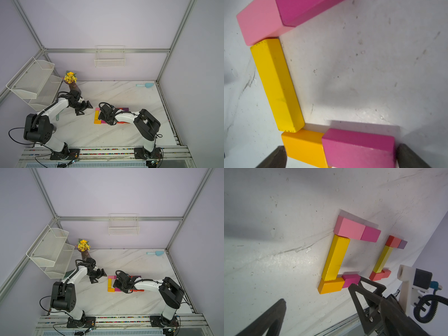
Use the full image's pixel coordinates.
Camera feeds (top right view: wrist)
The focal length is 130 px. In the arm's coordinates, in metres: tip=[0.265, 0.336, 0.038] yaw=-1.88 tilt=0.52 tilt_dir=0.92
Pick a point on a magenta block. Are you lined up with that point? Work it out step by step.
Magenta block: at (359, 155)
Going straight down, the gripper lands at: (346, 145)
Gap right in the picture ≈ 0.012 m
Gap up in the picture ≈ -0.005 m
Picture right, in the arm's axes = (cos(yaw), sin(yaw)) = (cos(-1.88), sin(-1.88)) = (-0.304, -0.953)
Picture up, in the arm's axes = (-sin(yaw), cos(yaw)) = (0.953, -0.304)
Move = gap right × picture right + gap up × picture up = 0.012 × (-0.304, -0.953) + (-0.005) × (0.953, -0.304) = (-0.008, -0.010) m
Goal = tip + move = (0.265, 0.336) + (-0.008, -0.010) = (0.257, 0.326) m
Length of the move = √((-0.008)² + (-0.010)²) = 0.013 m
Lined up (within 0.02 m)? 0.013 < 0.02, so yes
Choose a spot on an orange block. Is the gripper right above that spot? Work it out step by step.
Orange block: at (305, 150)
Going straight down, the gripper lands at: (346, 145)
Gap right in the picture ≈ -0.045 m
Gap up in the picture ≈ -0.025 m
Picture right, in the arm's axes = (cos(yaw), sin(yaw)) = (cos(-1.88), sin(-1.88)) = (-0.304, -0.953)
Picture up, in the arm's axes = (-sin(yaw), cos(yaw)) = (0.953, -0.304)
Move = gap right × picture right + gap up × picture up = -0.045 × (-0.304, -0.953) + (-0.025) × (0.953, -0.304) = (-0.010, 0.050) m
Goal = tip + move = (0.265, 0.336) + (-0.010, 0.050) = (0.255, 0.386) m
Length of the move = √((-0.010)² + 0.050²) = 0.051 m
Lined up (within 0.02 m)? 0.051 ≥ 0.02, so no
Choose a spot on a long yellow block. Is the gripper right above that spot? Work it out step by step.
Long yellow block: at (277, 85)
Going straight down, the gripper lands at: (346, 145)
Gap right in the picture ≈ -0.074 m
Gap up in the picture ≈ 0.036 m
Picture right, in the arm's axes = (cos(yaw), sin(yaw)) = (cos(-1.88), sin(-1.88)) = (-0.304, -0.953)
Picture up, in the arm's axes = (-sin(yaw), cos(yaw)) = (0.953, -0.304)
Move = gap right × picture right + gap up × picture up = -0.074 × (-0.304, -0.953) + 0.036 × (0.953, -0.304) = (0.057, 0.060) m
Goal = tip + move = (0.265, 0.336) + (0.057, 0.060) = (0.322, 0.396) m
Length of the move = √(0.057² + 0.060²) = 0.083 m
Lined up (within 0.02 m)? 0.083 ≥ 0.02, so no
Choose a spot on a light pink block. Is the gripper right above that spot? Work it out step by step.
Light pink block: at (259, 17)
Going straight down, the gripper lands at: (346, 145)
Gap right in the picture ≈ -0.083 m
Gap up in the picture ≈ 0.093 m
Picture right, in the arm's axes = (cos(yaw), sin(yaw)) = (cos(-1.88), sin(-1.88)) = (-0.304, -0.953)
Picture up, in the arm's axes = (-sin(yaw), cos(yaw)) = (0.953, -0.304)
Move = gap right × picture right + gap up × picture up = -0.083 × (-0.304, -0.953) + 0.093 × (0.953, -0.304) = (0.114, 0.051) m
Goal = tip + move = (0.265, 0.336) + (0.114, 0.051) = (0.379, 0.387) m
Length of the move = √(0.114² + 0.051²) = 0.125 m
Lined up (within 0.02 m)? 0.125 ≥ 0.02, so no
